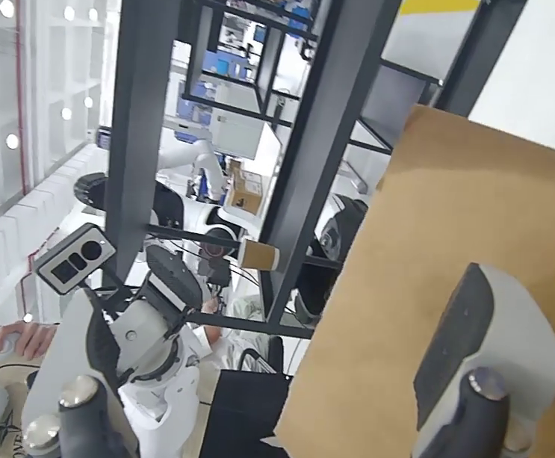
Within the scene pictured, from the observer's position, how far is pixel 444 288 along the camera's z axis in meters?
0.130

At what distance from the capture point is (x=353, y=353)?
16.4cm

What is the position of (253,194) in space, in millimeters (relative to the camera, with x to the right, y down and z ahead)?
(-111, -128, 1575)

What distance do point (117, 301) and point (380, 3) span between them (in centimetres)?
49.4

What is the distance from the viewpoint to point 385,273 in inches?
5.88

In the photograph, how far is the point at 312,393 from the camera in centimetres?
18.9

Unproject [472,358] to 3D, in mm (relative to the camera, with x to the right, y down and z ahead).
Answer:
(41, 28, 72)

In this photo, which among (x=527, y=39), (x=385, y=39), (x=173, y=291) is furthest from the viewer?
(x=385, y=39)

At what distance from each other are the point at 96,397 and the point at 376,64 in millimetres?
532

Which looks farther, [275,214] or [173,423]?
[275,214]

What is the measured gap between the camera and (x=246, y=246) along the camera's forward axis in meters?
0.793

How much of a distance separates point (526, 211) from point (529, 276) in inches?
0.85

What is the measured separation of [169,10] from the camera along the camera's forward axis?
0.633 meters

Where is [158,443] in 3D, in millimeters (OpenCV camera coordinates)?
(-148, 267, 432)

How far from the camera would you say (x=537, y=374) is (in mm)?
69

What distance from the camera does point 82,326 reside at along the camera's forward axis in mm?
96

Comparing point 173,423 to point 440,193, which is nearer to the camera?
point 440,193

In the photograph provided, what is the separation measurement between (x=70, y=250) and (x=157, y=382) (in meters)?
0.160

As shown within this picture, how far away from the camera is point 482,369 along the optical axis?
0.070 metres

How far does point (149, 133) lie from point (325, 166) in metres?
0.348

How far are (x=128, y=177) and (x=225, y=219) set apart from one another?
893 millimetres

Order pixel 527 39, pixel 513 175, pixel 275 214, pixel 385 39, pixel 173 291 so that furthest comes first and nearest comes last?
pixel 275 214
pixel 385 39
pixel 527 39
pixel 173 291
pixel 513 175

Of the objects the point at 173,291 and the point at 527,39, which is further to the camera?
the point at 527,39
